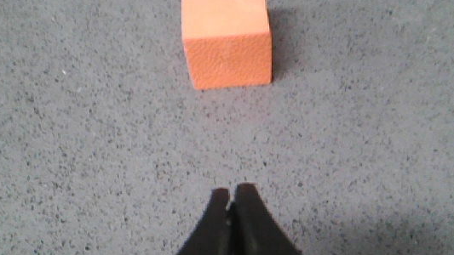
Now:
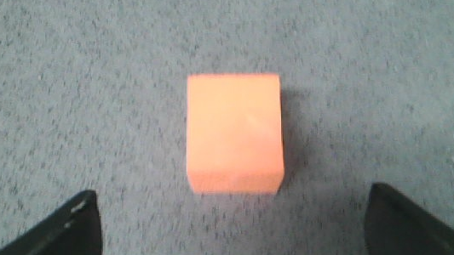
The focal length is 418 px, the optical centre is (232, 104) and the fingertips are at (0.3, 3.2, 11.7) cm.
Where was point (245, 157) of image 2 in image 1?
[235, 24]
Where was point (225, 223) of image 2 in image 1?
[224, 109]
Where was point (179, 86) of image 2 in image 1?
[177, 15]
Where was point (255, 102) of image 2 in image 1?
out of view
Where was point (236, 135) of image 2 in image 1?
[225, 10]
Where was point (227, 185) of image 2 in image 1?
[223, 70]
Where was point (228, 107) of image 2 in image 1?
out of view
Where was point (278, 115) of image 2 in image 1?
out of view
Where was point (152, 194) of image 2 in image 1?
[156, 94]
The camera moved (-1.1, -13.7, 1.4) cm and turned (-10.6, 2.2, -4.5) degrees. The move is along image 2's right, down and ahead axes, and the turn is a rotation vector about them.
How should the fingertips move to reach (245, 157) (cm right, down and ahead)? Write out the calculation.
Same point in image 1: (235, 24)
Lens distortion: small
With the camera's turn undone = (235, 24) rotated by (10.6, -2.2, 4.5) degrees = (228, -60)
Disparity in y = -60 − 157 = -217 px
Pixels from centre = -60 − 104 = -164 px
Depth = (focal length × move down − pixels from centre × move ahead) / disparity = (418 × (-13.7) − (-164) × 1.4) / (-217) = (-5726.6 − (-229.6)) / (-217) = -5497 / (-217) = 25.3 cm
Right of the camera = (x − centre x) × depth / focal length = (245 − 232) × 25.3 / 418 = 0.8 cm
Down from the camera = (y − centre y) × depth / focal length = (157 − 104) × 25.3 / 418 = 3.2 cm
From the fingertips = (right, down, depth) − fingertips = (0.8, 3.2, 25.3) − (0.3, 3.2, 11.7) = (0.5, 0.0, 13.6) cm
If I closed now, would that point be between the fingertips? no
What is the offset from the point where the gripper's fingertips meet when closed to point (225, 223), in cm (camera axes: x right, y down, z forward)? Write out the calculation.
Same point in image 1: (224, 109)
Lens distortion: small
With the camera's turn undone = (224, 109) rotated by (10.6, -2.2, 4.5) degrees = (210, 30)
Disparity in y = 30 − 223 = -193 px
Pixels from centre = 30 − 104 = -74 px
Depth = (focal length × move down − pixels from centre × move ahead) / disparity = (418 × (-13.7) − (-74) × 1.4) / (-193) = (-5726.6 − (-103.6)) / (-193) = -5623 / (-193) = 29.1 cm
Right of the camera = (x − centre x) × depth / focal length = (225 − 232) × 29.1 / 418 = -0.5 cm
Down from the camera = (y − centre y) × depth / focal length = (223 − 104) × 29.1 / 418 = 8.3 cm
From the fingertips = (right, down, depth) − fingertips = (-0.5, 8.3, 29.1) − (0.3, 3.2, 11.7) = (-0.8, 5.1, 17.4) cm
If I closed now, would that point be between the fingertips? no
